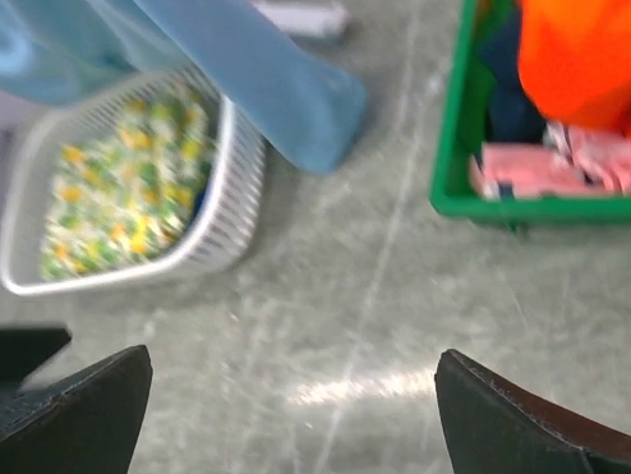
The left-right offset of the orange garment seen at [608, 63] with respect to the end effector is 14.4 cm right.
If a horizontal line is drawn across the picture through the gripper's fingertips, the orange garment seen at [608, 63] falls above it.
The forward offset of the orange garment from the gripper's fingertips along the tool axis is 15.1 cm.
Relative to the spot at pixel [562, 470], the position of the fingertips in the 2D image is higher.
